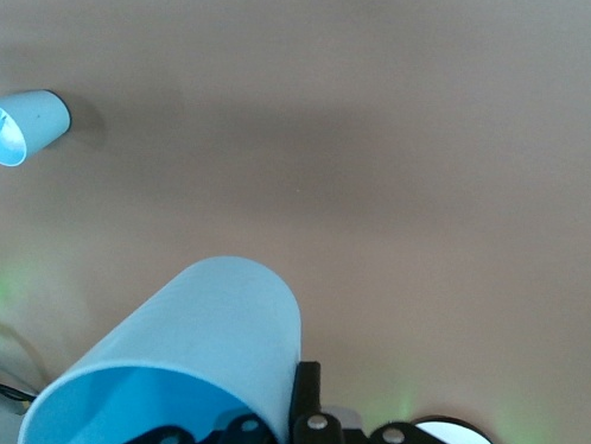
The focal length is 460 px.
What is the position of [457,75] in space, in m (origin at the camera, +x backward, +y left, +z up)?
(-0.410, -0.149, 0.135)

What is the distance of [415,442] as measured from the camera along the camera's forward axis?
0.105 metres

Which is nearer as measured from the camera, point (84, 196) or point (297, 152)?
point (297, 152)

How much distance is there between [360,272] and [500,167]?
0.213 m

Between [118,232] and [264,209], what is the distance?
9.72 inches

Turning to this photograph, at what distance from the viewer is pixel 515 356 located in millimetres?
559

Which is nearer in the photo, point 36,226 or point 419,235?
point 419,235

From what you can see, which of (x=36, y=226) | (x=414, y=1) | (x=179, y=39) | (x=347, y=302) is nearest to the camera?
(x=414, y=1)

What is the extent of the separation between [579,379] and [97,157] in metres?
0.674

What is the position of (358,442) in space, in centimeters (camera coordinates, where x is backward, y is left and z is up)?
(-11.5, -1.6, -5.6)

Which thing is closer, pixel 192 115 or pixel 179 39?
pixel 179 39

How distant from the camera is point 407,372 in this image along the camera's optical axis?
636mm

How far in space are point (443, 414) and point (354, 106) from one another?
47.3 cm

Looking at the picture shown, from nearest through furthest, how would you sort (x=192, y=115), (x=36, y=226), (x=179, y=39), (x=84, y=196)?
(x=179, y=39), (x=192, y=115), (x=84, y=196), (x=36, y=226)

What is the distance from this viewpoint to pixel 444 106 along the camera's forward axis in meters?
0.429

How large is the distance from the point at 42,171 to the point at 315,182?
0.404m

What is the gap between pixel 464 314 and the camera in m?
0.550

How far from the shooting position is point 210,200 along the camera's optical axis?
0.590 meters

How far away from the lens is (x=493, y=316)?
0.538 meters

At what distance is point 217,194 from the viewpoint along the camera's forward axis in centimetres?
58.2

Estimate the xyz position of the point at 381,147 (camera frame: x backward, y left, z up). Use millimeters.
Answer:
(-473, -90, 77)

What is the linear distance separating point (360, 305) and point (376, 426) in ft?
0.827

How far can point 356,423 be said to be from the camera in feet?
2.399
